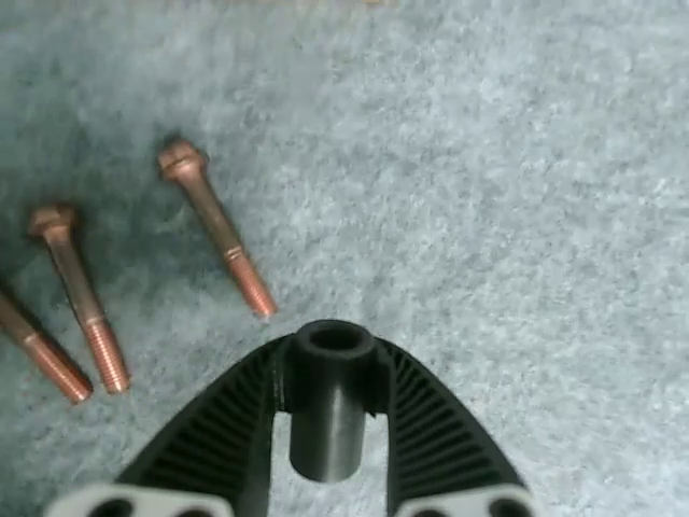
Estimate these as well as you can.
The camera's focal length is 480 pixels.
### How far off is the dark cylindrical metal sleeve located at 331,352 from whoever took this picture?
From the viewpoint of this photo, the dark cylindrical metal sleeve located at 331,352 is 111 millimeters away.

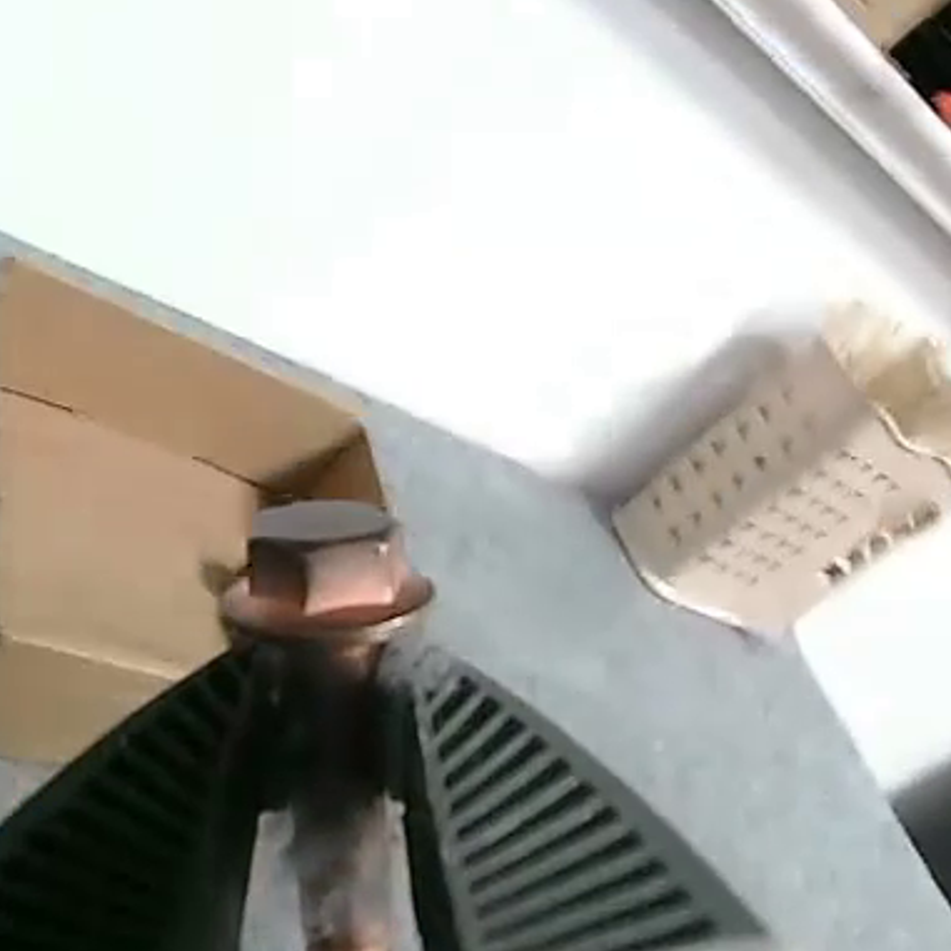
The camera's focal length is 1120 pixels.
### How far off is the box located at 108,448 from whoever took this picture?
From the viewpoint of this photo, the box located at 108,448 is 405 millimeters away.

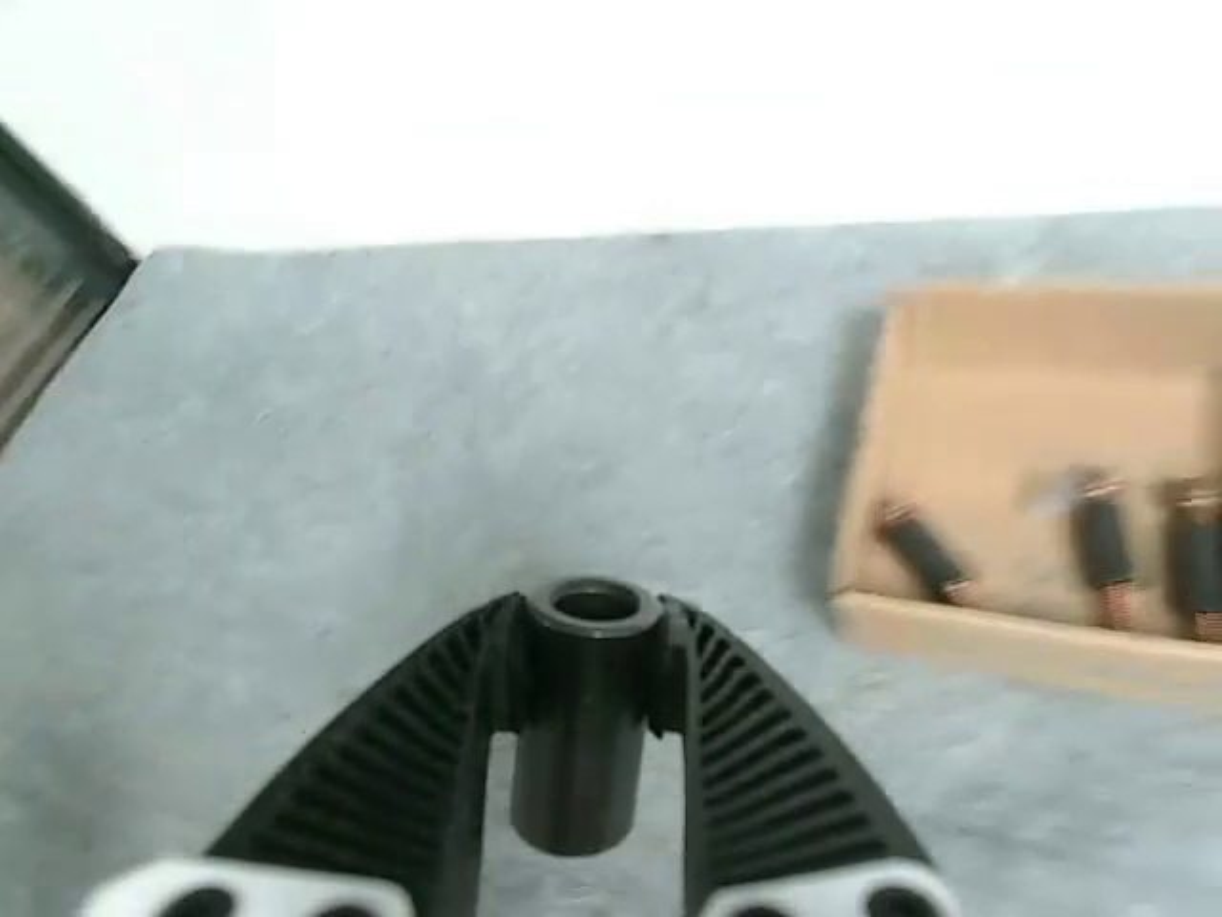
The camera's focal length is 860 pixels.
### How far off is the cardboard box located at 1007,386 from whoever took this picture?
From the viewpoint of this photo, the cardboard box located at 1007,386 is 388 millimeters away.

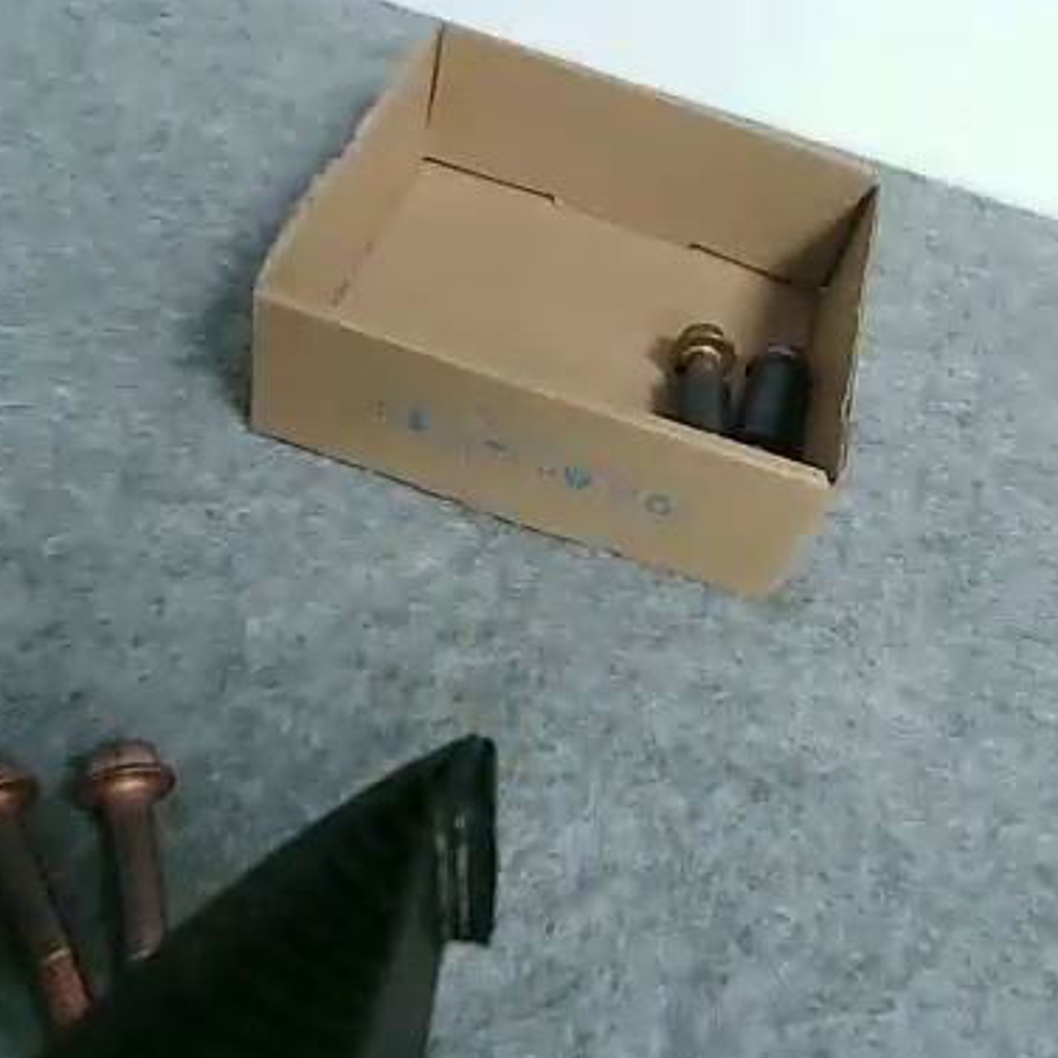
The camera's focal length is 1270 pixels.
### How far off is the cardboard box from whoever took this picture?
From the viewpoint of this photo, the cardboard box is 386 millimeters away.

